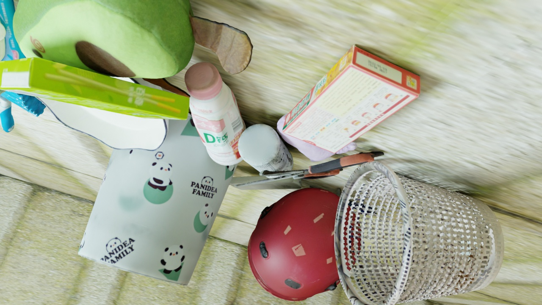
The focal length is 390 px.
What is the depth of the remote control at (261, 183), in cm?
81.2
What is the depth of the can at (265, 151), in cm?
58.6
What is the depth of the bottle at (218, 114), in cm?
52.2
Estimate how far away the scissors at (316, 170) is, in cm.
58.4
